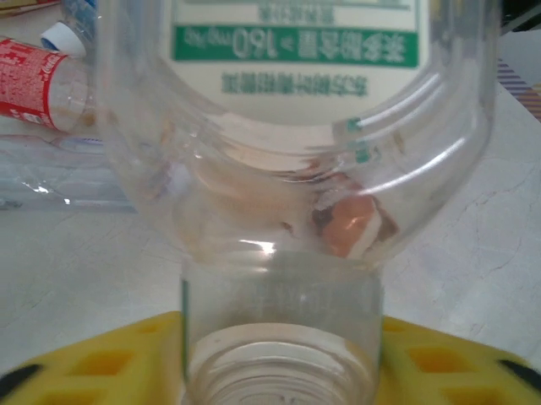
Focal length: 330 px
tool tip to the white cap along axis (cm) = 25
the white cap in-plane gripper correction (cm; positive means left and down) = [18, -8]
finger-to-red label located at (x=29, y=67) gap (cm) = 27
